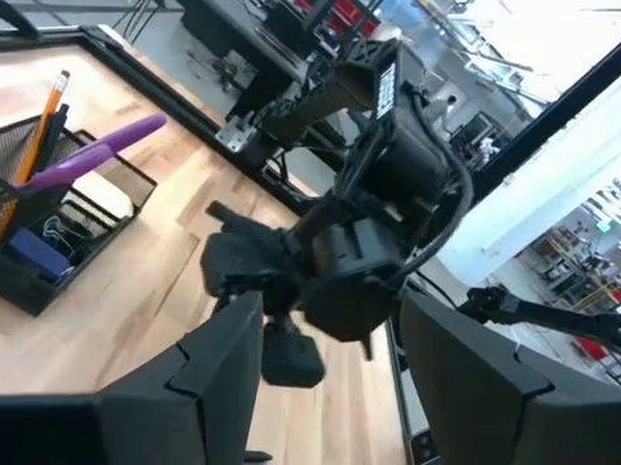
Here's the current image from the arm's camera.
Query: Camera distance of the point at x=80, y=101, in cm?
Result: 58.7 cm
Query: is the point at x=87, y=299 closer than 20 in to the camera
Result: yep
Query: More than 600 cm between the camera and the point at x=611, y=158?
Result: nope
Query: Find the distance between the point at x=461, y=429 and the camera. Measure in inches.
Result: 3.0 in
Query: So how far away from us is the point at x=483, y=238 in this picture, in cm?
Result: 430.7 cm
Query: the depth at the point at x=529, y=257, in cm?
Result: 478.0 cm
